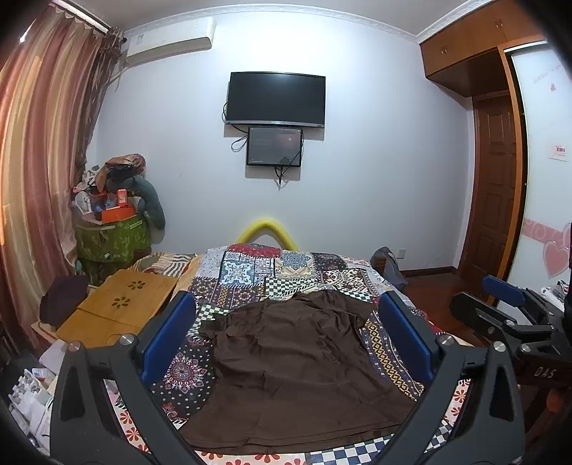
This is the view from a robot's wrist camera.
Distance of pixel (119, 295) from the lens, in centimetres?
The depth is 63 centimetres.

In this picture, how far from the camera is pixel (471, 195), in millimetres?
1752 millimetres from the camera.

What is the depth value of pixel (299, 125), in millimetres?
The depth is 1482 millimetres.

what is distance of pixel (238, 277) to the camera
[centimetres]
82 centimetres from the camera.

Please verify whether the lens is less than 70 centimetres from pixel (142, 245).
No.

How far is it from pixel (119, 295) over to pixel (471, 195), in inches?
About 117 inches.

